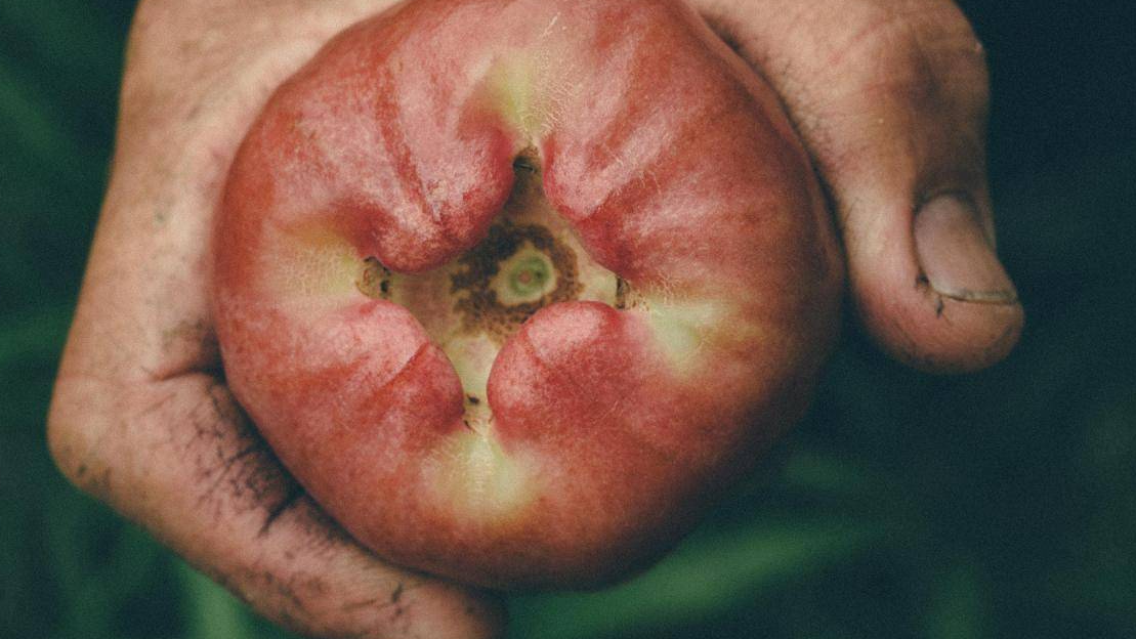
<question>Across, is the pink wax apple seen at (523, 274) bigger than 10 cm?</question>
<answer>No.</answer>
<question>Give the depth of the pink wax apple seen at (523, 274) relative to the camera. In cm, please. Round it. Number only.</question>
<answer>22</answer>
